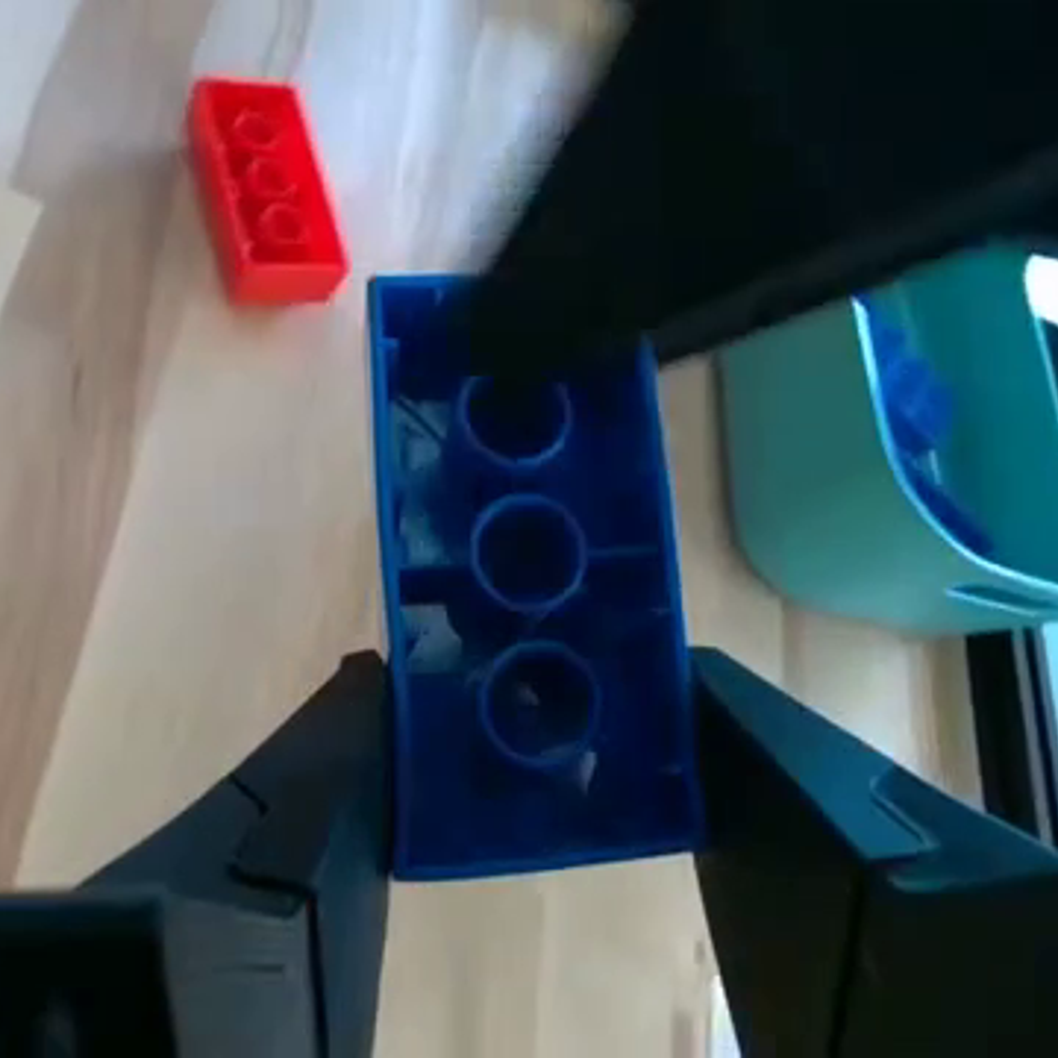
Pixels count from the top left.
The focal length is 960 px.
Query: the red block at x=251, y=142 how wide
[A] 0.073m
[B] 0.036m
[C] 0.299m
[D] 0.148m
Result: [B]
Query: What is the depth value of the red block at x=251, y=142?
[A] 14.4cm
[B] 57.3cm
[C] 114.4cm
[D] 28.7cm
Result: [D]
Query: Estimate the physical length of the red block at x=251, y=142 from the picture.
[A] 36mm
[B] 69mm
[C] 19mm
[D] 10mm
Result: [B]
